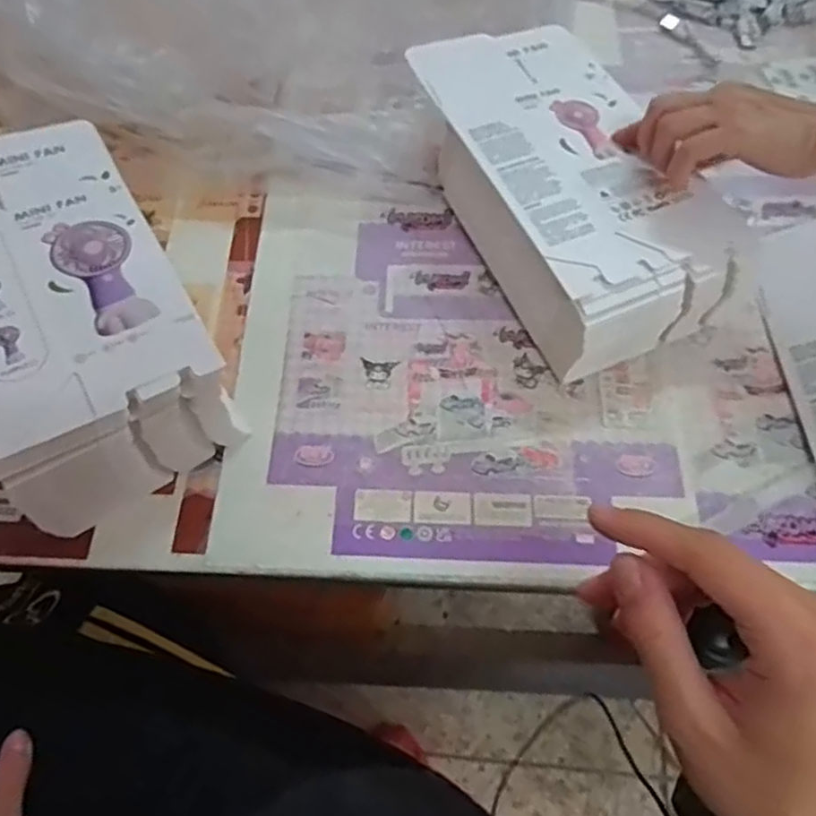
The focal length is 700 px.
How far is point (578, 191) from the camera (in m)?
0.480
